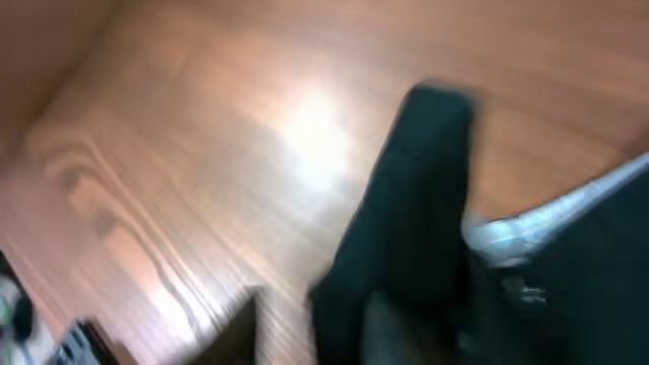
Range to point (596, 207)?

~0.28 m

Compare the depth of the pale waistband strip at (527, 228) and point (251, 262). Which is farther?

point (251, 262)

Length of the straight line joining the pale waistband strip at (527, 228) and point (556, 80)?

~0.16 m

Distance, point (542, 133) to point (310, 144)?

~0.25 m

How far does point (556, 80) lie from the point of view of this shot?

~0.34 m

Can you measure point (251, 262) to point (96, 50)?

~0.53 m

